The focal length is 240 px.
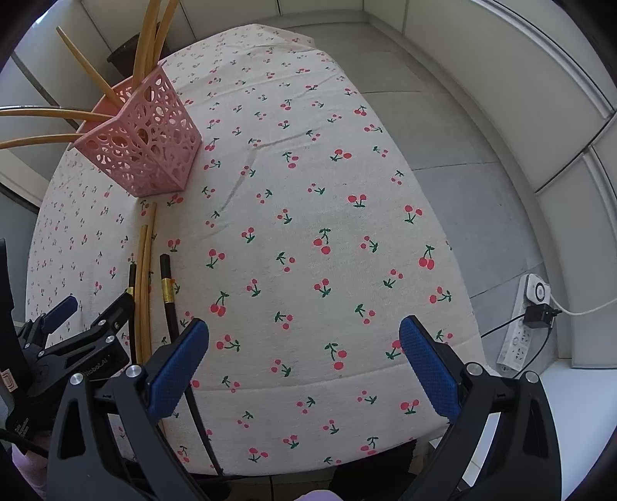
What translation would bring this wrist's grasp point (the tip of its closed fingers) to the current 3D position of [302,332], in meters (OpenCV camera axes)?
(-0.002, 0.015, 0.023)

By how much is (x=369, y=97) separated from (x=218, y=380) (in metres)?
0.717

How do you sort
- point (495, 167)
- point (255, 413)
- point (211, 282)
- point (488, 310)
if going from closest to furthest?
point (255, 413) → point (211, 282) → point (488, 310) → point (495, 167)

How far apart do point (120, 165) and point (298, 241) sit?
164mm

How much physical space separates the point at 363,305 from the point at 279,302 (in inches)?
2.22

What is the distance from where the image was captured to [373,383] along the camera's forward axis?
0.137m

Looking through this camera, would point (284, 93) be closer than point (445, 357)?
No

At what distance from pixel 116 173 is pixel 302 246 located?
0.179 metres

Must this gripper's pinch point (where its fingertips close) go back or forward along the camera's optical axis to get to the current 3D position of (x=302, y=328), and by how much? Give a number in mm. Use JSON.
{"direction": "forward", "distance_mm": 24}

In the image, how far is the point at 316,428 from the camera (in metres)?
0.132

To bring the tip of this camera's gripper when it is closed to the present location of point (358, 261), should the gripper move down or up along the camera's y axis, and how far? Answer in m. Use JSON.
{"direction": "up", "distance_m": 0.032}

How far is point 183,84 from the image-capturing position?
245mm

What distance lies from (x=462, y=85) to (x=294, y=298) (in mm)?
754

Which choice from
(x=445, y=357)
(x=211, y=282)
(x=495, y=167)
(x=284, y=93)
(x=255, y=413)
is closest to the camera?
(x=445, y=357)

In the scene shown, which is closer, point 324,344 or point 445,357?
point 445,357

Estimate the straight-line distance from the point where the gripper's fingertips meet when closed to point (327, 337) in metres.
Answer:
0.031

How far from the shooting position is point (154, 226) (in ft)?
0.616

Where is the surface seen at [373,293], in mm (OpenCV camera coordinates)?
(47, 26, 154)

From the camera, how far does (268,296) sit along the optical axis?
161 millimetres

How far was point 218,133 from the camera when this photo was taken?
211 millimetres

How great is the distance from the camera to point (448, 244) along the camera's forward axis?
160mm

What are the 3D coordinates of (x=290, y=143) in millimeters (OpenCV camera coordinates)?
(-12, -99, 196)

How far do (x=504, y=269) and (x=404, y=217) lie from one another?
1.437 ft

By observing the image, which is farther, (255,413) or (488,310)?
(488,310)

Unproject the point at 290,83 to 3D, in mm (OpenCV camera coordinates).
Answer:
(-17, -200, 224)

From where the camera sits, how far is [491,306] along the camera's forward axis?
37.6cm

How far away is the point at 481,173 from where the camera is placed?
458 mm
